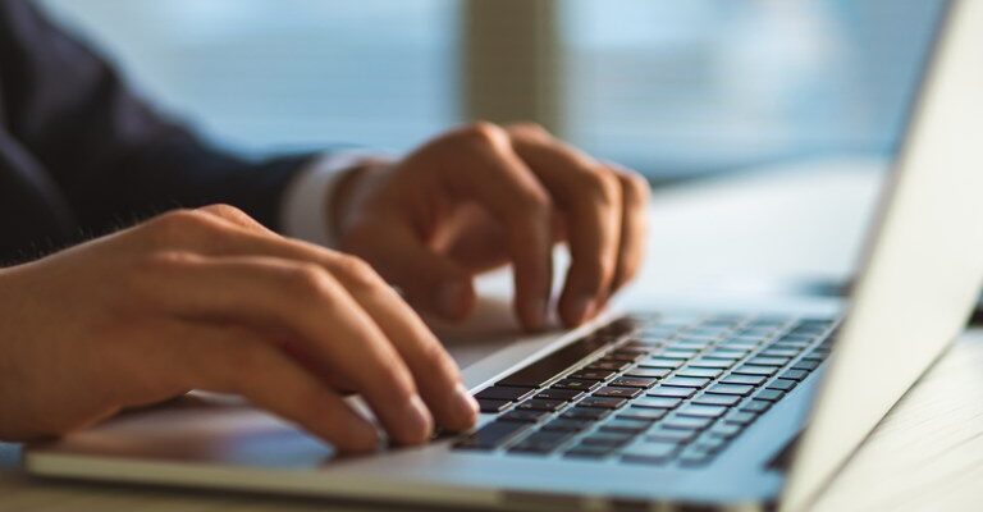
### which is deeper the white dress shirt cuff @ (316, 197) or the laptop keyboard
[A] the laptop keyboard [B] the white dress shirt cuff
B

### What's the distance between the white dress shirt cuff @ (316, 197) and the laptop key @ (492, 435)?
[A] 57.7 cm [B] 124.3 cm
A

